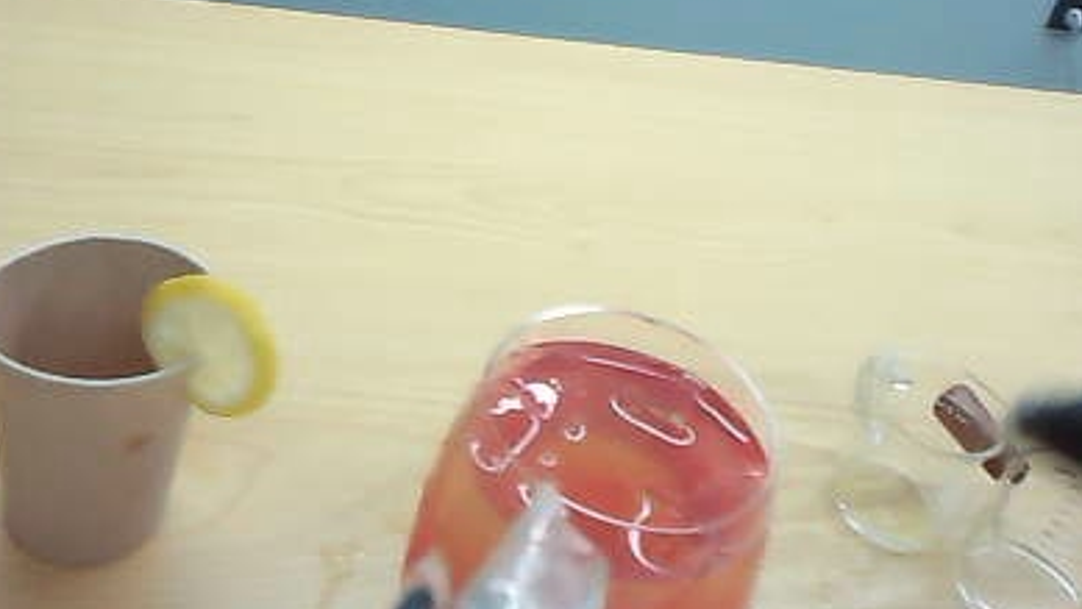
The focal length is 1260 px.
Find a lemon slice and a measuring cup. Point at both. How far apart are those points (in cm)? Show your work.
Lemon slice: pixel (204, 326), depth ≈ 39.0 cm
Measuring cup: pixel (1047, 563), depth ≈ 54.1 cm
Offset across the image ≈ 34.0 cm
Depth offset = 54.1 - 39.0 = 15.1 cm
Total distance = √(offset across the image² + depth offset²) = √(34.0² + 15.1²) = 37.2 cm
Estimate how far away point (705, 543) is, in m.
0.251
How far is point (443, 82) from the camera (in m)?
0.770
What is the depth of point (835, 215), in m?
0.743
